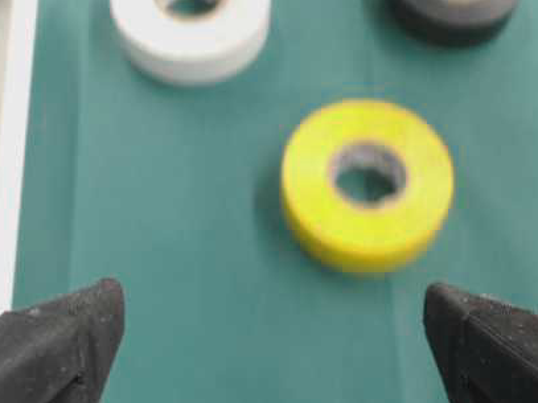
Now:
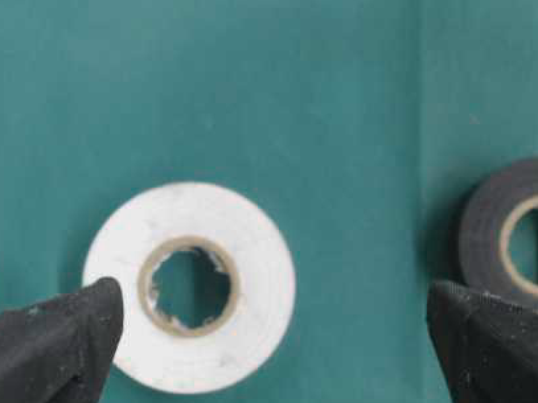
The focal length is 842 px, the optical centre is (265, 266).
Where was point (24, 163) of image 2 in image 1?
out of view
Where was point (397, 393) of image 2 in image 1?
[354, 87]
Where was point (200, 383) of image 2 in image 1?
[196, 51]
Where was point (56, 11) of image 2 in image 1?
out of view
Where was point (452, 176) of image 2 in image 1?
out of view
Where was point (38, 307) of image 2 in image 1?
on the gripper
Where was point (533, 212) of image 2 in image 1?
out of view
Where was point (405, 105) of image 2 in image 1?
out of view
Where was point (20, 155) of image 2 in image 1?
out of view
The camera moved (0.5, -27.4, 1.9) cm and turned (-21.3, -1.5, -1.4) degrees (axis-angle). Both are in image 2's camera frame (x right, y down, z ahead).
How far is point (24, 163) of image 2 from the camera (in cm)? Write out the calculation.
Same point in image 1: out of view, so can't triangulate
Estimated depth ~ 32.4 cm
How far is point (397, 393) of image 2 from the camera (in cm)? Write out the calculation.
Same point in image 1: (354, 87)
Lens distortion: small
Corrected for the turn = (354, 87) rotated by (21.3, 1.5, 1.4) degrees = (403, -285)
Disparity in y = -285 - 393 = -678 px
Pixels from centre = -285 - 266 = -551 px
Depth = (focal length * move down - pixels from centre * move ahead) / disparity = (842 * (-27.4) - (-551) * 1.9) / (-678) = (-23070.8 - (-1046.9)) / (-678) = -22023.9 / (-678) = 32.5 cm
